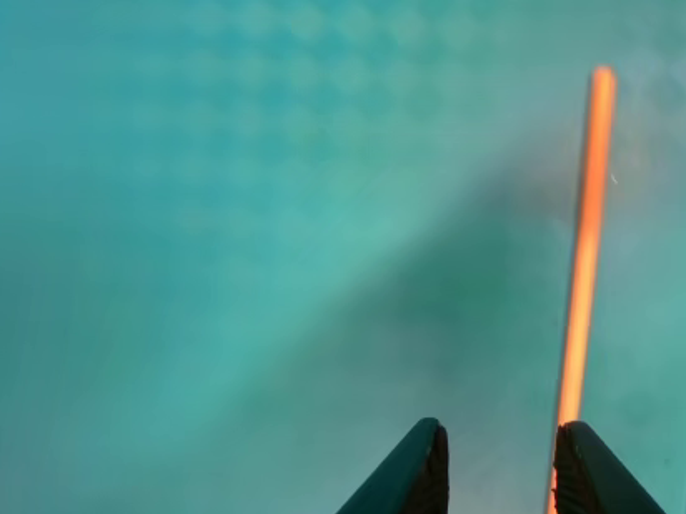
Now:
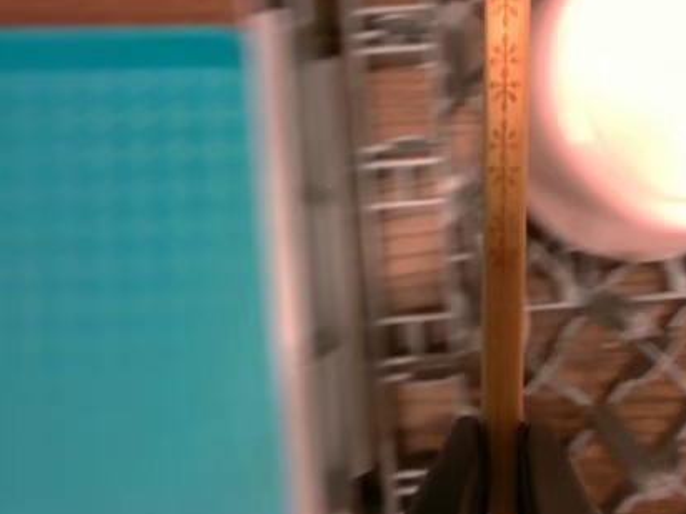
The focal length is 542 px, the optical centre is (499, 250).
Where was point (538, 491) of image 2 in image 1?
on the gripper
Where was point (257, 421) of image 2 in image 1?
[622, 366]
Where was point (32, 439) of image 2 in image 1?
[313, 353]
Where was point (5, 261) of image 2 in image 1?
[302, 106]
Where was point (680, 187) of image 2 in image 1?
out of view
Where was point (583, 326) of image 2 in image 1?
out of view
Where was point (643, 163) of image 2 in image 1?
out of view
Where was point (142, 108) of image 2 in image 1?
out of view
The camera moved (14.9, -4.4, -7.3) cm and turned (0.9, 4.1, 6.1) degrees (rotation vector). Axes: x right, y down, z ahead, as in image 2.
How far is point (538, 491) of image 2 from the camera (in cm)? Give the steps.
Same point in image 1: it moves with the camera, so can't triangulate
Depth ~ 6.7 cm
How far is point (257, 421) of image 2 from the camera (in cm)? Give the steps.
Same point in image 1: (622, 366)
Lens distortion: small
Without the rotation = (622, 366) rotated by (-0.9, -4.1, -6.1) degrees = (594, 362)
Disparity in x = 594 - 257 = 337 px
Pixels from centre = 594 - 499 = 95 px
Depth = (focal length * move right - pixels from centre * move ahead) / disparity = (542 * 14.9 - 95 * (-7.3)) / 337 = (8075.8 - (-693.5)) / 337 = 8769.3 / 337 = 26.0 cm
